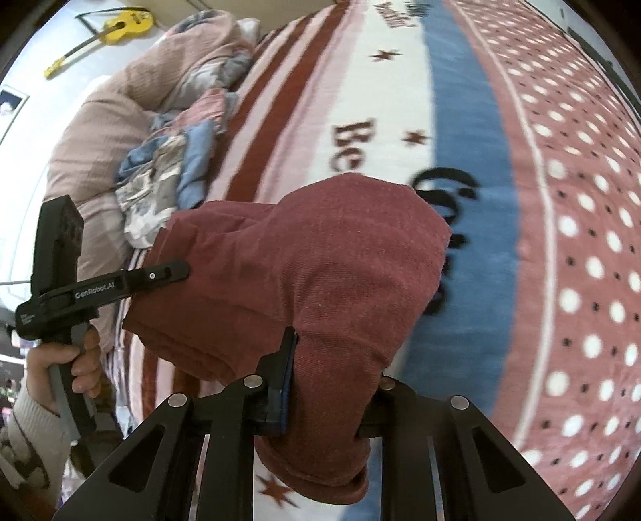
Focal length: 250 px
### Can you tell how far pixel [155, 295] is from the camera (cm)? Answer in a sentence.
In this image, the depth of pixel [155, 295] is roughly 18.1 cm.

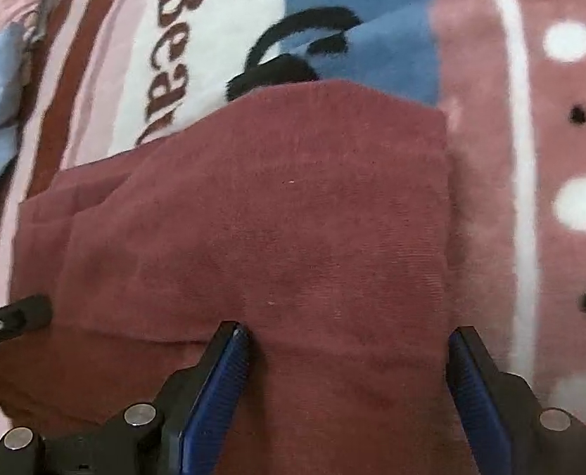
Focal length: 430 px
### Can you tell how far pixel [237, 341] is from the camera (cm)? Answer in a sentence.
In this image, the depth of pixel [237, 341] is roughly 11.2 cm.

